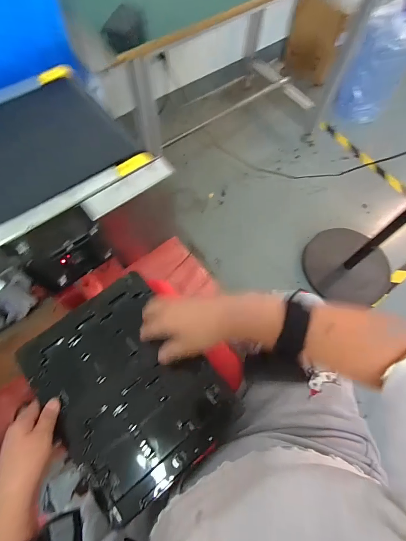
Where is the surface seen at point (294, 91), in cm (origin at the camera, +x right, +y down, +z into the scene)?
(41.8, -81.8, 138.3)

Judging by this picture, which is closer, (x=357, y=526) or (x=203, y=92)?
(x=357, y=526)

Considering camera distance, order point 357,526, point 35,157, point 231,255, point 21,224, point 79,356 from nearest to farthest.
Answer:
point 357,526, point 21,224, point 79,356, point 35,157, point 231,255

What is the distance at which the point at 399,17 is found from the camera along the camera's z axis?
4.024 feet

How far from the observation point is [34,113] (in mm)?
530

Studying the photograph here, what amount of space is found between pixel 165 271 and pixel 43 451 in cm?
76.4

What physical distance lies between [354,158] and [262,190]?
0.519m

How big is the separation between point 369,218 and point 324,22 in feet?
3.448

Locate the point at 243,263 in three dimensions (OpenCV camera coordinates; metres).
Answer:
(0.152, -0.025, 1.123)

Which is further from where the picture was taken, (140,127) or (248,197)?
(248,197)

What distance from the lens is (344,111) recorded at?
5.254 feet

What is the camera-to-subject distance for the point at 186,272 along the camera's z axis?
1.132 meters

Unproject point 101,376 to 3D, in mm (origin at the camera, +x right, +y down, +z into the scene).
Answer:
(-151, 159, 451)

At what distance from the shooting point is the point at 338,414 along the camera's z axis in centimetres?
45.1

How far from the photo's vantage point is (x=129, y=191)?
39.1cm

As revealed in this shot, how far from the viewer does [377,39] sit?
1.245 meters

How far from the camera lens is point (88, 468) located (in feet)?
1.309

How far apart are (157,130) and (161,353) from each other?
2.047 feet

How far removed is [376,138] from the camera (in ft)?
5.581

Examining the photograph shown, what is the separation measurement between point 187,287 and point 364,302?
0.676 m

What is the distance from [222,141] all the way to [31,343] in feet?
4.036

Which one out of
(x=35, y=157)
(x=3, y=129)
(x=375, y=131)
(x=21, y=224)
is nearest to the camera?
(x=21, y=224)

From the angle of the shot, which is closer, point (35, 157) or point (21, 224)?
point (21, 224)
